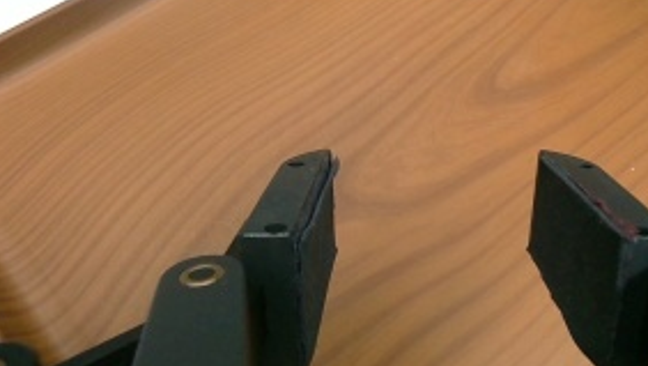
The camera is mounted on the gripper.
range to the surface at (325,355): 6.0 in
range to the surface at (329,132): 7.0 in
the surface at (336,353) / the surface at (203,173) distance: 2.9 in
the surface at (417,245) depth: 6.4 in
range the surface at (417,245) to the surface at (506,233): 1.2 in
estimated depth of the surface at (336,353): 6.0 in
